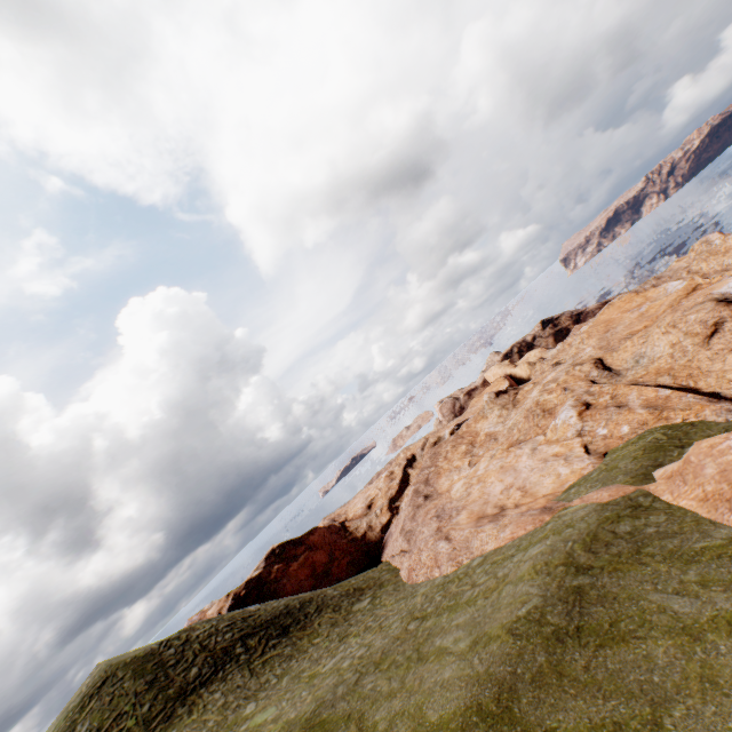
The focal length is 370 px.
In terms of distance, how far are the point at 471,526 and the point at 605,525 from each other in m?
10.8

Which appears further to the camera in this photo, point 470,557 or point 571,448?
point 571,448

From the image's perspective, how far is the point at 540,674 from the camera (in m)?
9.00

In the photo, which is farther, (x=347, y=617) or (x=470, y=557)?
(x=347, y=617)

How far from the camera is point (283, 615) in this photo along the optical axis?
86.8 ft

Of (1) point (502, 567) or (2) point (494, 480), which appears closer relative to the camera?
(1) point (502, 567)

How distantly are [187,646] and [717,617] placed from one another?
97.4 feet

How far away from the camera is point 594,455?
74.8ft

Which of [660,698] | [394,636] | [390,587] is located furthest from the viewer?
[390,587]

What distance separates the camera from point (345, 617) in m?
24.5

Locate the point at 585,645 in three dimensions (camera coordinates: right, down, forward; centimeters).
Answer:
(556, 710, 929)

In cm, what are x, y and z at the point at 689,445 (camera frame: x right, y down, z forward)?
(1513, 372, 1714)

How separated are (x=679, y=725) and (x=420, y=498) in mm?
34432

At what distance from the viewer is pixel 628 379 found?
2836 centimetres

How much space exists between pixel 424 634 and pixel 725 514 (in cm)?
1159

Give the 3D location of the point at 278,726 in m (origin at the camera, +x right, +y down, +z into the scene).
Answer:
(-3.46, 14.27, 14.47)

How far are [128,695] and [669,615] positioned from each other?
93.7 ft

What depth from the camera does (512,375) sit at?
74875 millimetres

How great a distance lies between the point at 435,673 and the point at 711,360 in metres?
25.0

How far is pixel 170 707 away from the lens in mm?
20406

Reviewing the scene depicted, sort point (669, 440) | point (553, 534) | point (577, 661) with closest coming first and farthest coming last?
point (577, 661) → point (553, 534) → point (669, 440)

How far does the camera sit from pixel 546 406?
31547 millimetres

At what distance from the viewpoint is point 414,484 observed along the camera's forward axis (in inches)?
1737
